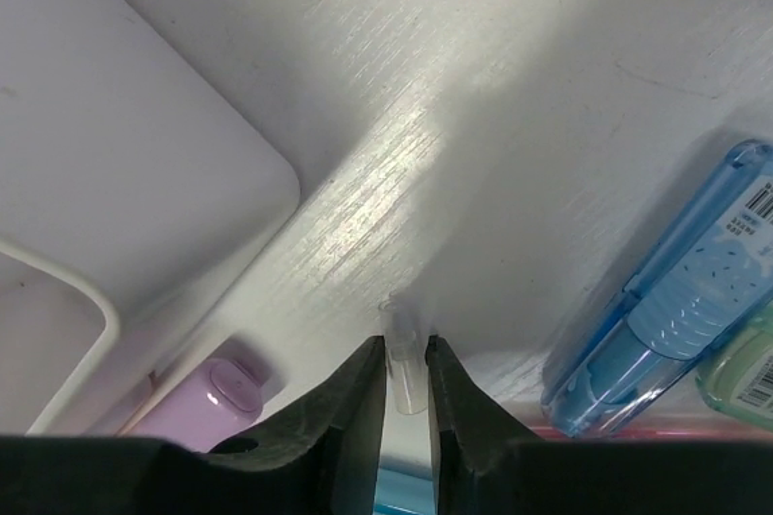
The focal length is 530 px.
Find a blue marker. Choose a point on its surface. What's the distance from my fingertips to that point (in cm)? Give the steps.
Where the fingertips would meet: at (405, 351), depth ≈ 14.9 cm
Blue marker: at (766, 213), depth ≈ 10.2 cm
Ahead = object depth − fingertip depth = 10.2 − 14.9 = -4.7 cm
Right of the fingertips ≈ 7.2 cm
Down from the fingertips ≈ -3.3 cm
Straight-line distance = √(ahead² + right² + down²) = √((-4.7)² + 7.2² + (-3.3)²) = 9.2 cm
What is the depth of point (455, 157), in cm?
12.5
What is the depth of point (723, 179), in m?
0.11
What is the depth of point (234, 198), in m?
0.11
